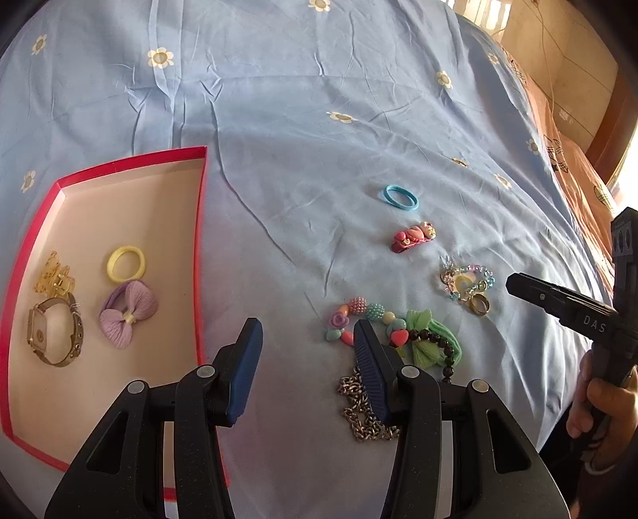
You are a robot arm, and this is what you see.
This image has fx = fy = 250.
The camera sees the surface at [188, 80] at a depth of 280 mm.
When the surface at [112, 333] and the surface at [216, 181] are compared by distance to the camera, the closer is the surface at [112, 333].
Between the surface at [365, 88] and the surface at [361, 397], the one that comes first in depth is the surface at [361, 397].
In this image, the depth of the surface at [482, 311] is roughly 182 mm.
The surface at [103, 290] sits 146 mm from the camera.
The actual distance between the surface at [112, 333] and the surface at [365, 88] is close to 514 mm.
